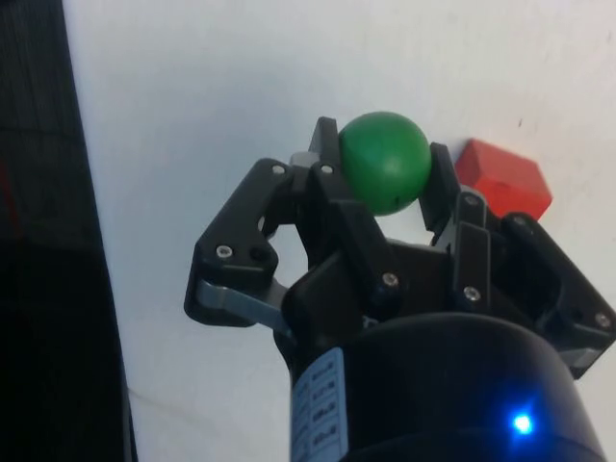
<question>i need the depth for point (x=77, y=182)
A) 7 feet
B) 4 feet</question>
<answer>B</answer>
